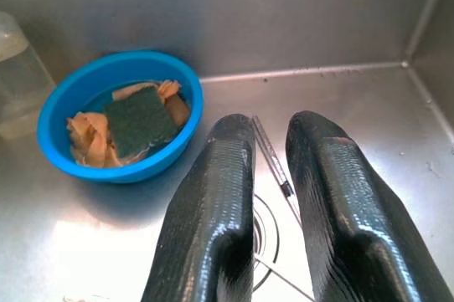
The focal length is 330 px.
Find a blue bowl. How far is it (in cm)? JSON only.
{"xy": [87, 89], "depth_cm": 37.8}
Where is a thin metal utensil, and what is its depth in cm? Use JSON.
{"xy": [270, 154], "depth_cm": 36.9}
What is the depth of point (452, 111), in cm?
36.8
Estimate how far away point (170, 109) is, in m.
0.377
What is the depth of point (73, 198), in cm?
33.0
